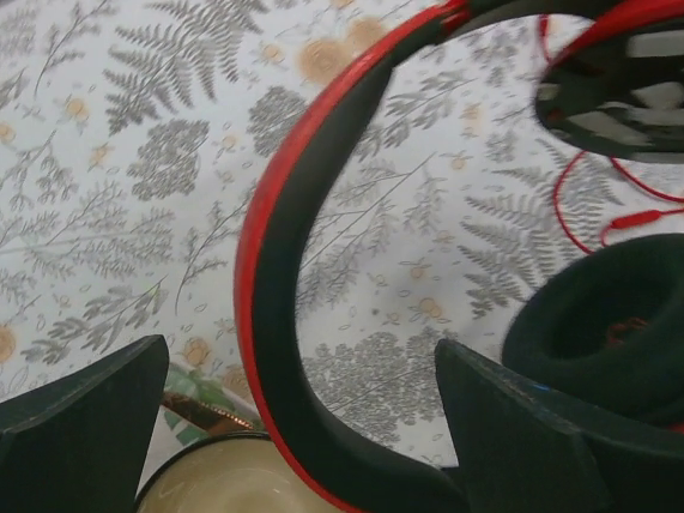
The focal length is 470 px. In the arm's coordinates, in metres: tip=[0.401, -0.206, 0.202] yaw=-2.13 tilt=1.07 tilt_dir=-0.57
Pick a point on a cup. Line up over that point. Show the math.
Cup: at (224, 508)
Spot straight below the gripper: (300, 368)
Error right in the image ~ -0.048 m
Error up in the image ~ -0.088 m
Image right, in the arm's axes = (cos(yaw), sin(yaw)) = (cos(-2.13), sin(-2.13)) = (-0.531, -0.848)
Image up, in the arm's axes = (-sin(yaw), cos(yaw)) = (0.848, -0.531)
Move = error right * image right + error up * image up = -0.048 * (-0.531, -0.848) + (-0.088) * (0.848, -0.531) = (-0.049, 0.087) m
Goal = tip + move = (0.401, -0.206) + (-0.049, 0.087) = (0.352, -0.119) m
Distance to move = sqrt((-0.049)**2 + 0.087**2) = 0.100 m
Already lined up (within 0.02 m)? 0.100 >= 0.02, so no
